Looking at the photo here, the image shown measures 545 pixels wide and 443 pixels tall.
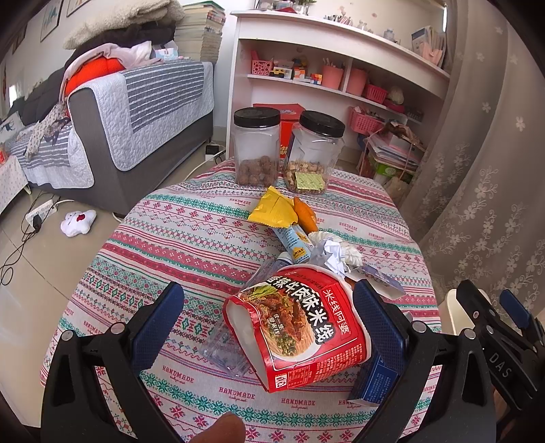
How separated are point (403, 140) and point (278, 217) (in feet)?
2.697

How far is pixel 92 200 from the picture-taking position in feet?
1.999

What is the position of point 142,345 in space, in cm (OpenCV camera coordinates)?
(-4.9, 4.7, 6.2)

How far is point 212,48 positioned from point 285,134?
2.059ft

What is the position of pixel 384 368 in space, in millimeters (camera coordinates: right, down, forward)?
(125, 155, 161)

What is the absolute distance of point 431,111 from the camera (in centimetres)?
70.2

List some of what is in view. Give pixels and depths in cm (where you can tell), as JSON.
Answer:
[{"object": "patterned cloth", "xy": [191, 239], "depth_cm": 32.7}, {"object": "red instant-noodle cup", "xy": [300, 324], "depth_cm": 13.3}, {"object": "clear plastic bottle", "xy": [233, 342]}, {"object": "yellow wrapper", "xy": [273, 211], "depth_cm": 30.3}, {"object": "milk carton", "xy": [293, 240], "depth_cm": 28.4}, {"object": "sofa", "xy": [136, 112], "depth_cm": 49.5}]

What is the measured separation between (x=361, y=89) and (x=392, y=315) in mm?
1131

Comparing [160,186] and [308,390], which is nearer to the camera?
[308,390]

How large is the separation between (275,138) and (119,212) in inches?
25.06

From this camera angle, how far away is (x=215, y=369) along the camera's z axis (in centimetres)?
19.5

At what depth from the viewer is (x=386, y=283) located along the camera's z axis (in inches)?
10.06

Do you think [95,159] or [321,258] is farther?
[95,159]

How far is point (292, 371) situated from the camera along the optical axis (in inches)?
4.64

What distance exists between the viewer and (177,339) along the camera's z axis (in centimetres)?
21.2

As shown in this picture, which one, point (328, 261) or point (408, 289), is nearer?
point (328, 261)

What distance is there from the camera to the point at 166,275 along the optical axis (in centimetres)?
27.2

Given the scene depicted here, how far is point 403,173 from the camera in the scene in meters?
0.793
